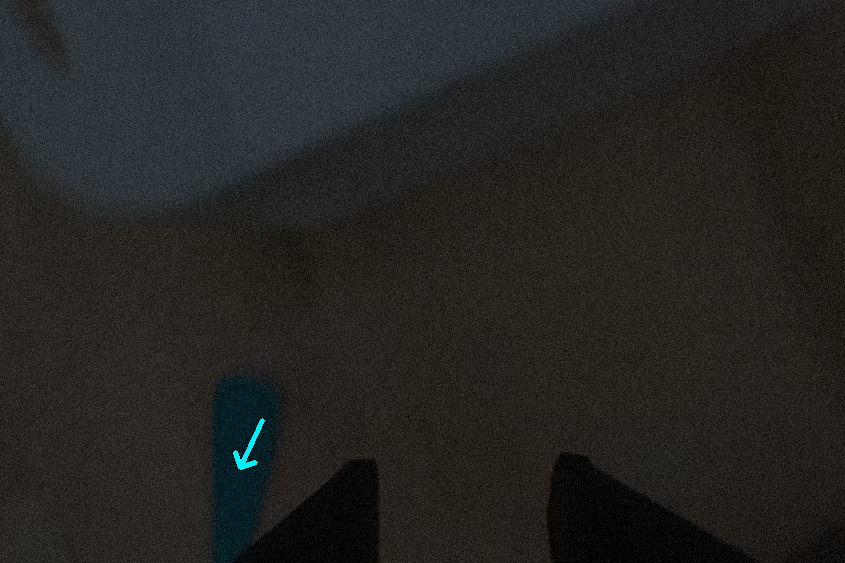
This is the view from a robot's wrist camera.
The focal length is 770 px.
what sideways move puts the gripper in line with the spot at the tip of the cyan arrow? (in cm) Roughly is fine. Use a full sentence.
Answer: Compared with the fingertips, the spot at the tip of the cyan arrow sits off to the side by 5 cm left.
